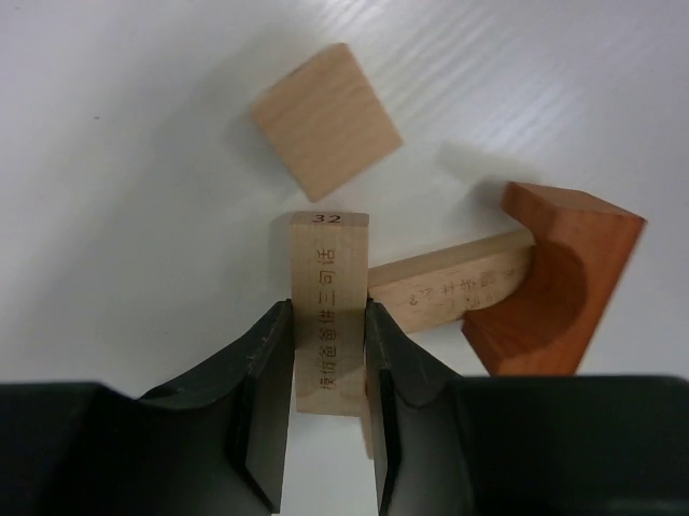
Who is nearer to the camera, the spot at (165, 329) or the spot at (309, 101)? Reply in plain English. Going with the spot at (309, 101).
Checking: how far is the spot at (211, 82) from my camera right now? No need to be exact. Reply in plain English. Close to 5 in.
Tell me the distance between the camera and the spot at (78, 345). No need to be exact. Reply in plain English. Approximately 6 in.
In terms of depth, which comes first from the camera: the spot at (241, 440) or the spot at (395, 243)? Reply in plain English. The spot at (241, 440) is in front.
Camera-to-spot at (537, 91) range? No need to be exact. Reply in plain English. 5 in from the camera.
